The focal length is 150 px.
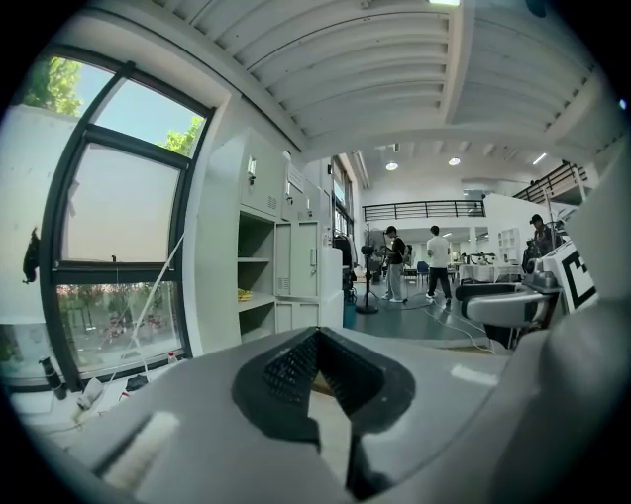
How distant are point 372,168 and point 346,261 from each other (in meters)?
3.909

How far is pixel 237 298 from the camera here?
0.577 meters

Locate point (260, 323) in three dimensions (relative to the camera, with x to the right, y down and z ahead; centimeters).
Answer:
(-35.1, 45.2, 86.1)

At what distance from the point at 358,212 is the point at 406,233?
1.725 meters

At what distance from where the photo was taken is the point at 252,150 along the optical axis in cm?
63.9

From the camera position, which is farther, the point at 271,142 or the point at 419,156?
the point at 419,156

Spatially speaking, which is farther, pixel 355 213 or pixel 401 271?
pixel 355 213

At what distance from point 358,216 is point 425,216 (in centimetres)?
219.0

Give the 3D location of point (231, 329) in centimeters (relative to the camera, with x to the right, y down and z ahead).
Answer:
(-36.6, 33.6, 55.7)

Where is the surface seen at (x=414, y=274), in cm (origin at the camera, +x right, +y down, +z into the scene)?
(299.1, 68.8, 400.0)

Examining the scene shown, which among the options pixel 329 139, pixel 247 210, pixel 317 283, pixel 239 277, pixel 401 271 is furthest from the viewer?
pixel 401 271

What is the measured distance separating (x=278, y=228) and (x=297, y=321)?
1.765 ft

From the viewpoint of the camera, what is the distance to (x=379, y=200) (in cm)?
466.6

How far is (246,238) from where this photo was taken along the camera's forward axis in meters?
0.956

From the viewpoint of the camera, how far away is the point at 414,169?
4.055m

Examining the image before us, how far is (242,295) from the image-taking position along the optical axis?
689 millimetres

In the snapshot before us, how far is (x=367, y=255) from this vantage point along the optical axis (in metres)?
2.446

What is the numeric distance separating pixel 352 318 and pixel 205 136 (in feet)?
8.375

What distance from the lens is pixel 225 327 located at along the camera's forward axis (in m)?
0.579

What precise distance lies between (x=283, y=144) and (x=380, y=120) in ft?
4.039

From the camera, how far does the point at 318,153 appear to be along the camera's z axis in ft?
6.189

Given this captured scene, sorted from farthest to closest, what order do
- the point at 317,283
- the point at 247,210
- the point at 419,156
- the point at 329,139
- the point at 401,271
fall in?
the point at 419,156, the point at 401,271, the point at 329,139, the point at 317,283, the point at 247,210

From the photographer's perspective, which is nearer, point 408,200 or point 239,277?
point 239,277
